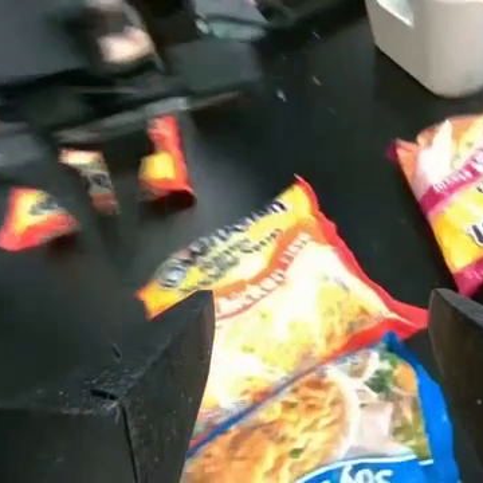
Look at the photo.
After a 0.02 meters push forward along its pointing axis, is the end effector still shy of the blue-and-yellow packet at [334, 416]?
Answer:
Yes.
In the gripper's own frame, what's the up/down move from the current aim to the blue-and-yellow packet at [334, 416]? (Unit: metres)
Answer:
I'd say 0.073 meters down.
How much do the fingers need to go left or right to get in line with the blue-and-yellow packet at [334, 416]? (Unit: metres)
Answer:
Approximately 0.007 meters right.
